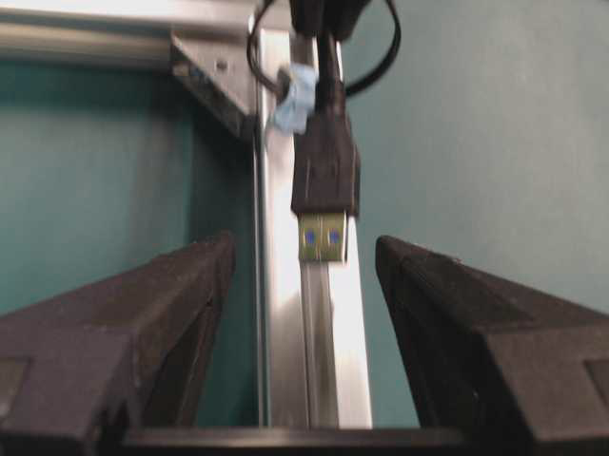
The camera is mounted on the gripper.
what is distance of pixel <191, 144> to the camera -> around 21.9 centimetres
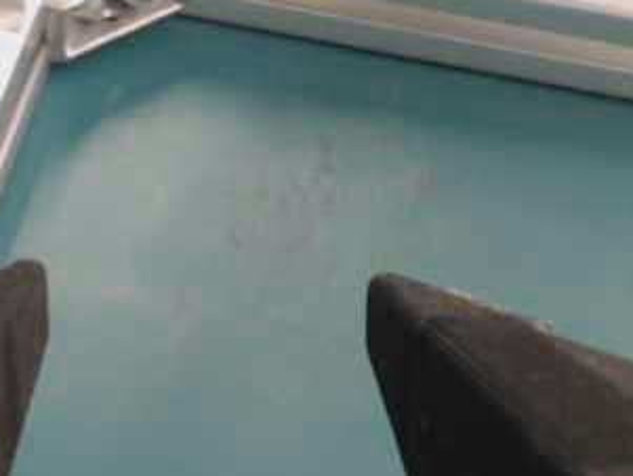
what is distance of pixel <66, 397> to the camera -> around 27.9 centimetres
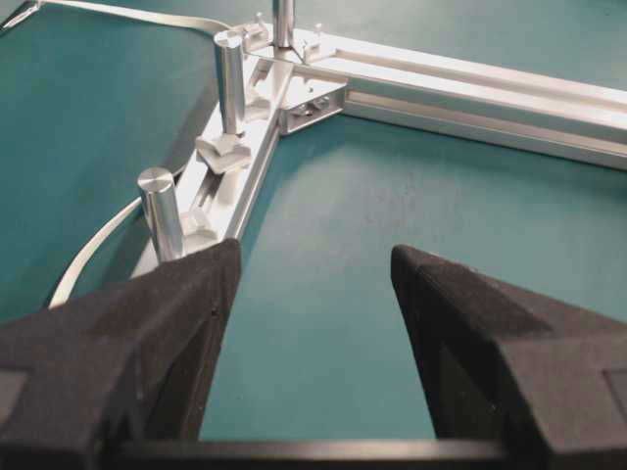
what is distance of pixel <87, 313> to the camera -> around 10.8 centimetres
